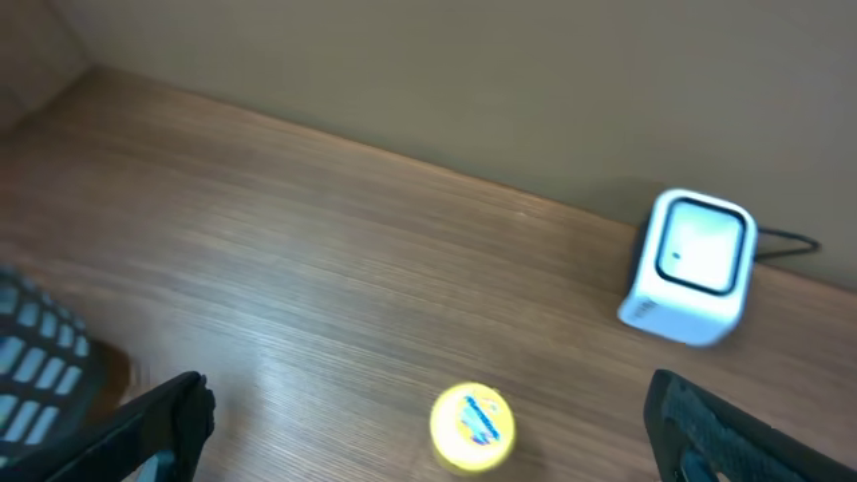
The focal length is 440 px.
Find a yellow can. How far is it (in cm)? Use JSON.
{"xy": [472, 422], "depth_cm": 28.7}
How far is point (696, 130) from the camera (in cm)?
39.6
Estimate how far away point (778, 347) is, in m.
0.422
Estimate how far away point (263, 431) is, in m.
0.375
